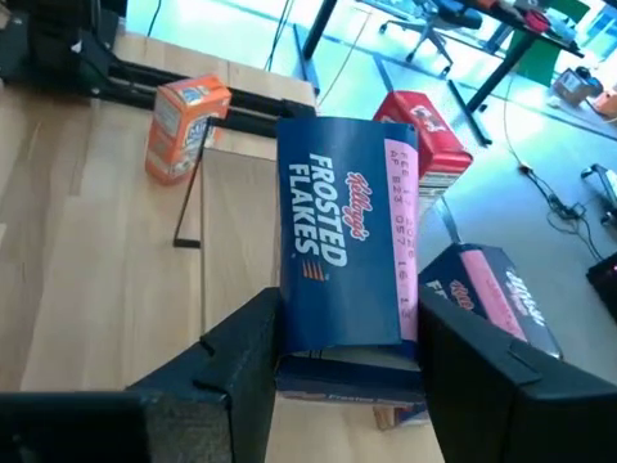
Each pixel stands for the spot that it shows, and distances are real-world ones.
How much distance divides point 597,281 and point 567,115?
7.751ft

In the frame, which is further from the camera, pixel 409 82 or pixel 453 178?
pixel 409 82

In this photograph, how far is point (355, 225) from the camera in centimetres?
10.0

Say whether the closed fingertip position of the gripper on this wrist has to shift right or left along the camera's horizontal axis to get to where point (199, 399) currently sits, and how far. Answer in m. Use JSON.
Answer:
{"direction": "left", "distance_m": 0.025}

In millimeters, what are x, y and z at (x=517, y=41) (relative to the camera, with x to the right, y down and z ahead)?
(1417, -1286, 2808)

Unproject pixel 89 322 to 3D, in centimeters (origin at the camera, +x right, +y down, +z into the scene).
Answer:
(-20.4, 8.5, 38.7)

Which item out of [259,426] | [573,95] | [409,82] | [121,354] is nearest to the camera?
[259,426]

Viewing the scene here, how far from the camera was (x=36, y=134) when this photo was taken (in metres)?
0.488

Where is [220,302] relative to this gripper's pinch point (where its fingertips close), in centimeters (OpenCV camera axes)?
(-7.1, 3.0, 17.8)

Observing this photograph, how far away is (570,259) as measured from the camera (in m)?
2.450

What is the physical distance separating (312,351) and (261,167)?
1.012 ft

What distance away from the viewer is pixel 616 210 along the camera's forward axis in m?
2.868

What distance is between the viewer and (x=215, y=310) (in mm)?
283

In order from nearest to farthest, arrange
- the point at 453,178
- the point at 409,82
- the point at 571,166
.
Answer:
the point at 453,178 < the point at 409,82 < the point at 571,166

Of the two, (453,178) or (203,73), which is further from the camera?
(203,73)

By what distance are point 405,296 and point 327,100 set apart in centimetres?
250.9

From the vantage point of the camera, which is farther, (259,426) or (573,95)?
(573,95)

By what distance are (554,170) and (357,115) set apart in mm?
1697

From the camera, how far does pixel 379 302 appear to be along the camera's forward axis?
0.093m

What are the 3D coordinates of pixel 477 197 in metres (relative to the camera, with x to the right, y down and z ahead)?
(0.999, -0.202, 2.460)

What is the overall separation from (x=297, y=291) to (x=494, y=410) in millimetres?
46

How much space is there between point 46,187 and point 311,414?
0.381m

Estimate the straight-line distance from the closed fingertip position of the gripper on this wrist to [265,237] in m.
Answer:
0.235

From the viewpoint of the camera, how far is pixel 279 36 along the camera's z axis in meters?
2.672

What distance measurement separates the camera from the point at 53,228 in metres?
0.427

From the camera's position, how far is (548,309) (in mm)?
2079

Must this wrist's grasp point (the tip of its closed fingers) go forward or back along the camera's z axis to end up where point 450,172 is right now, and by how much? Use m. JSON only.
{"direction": "forward", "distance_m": 0.196}
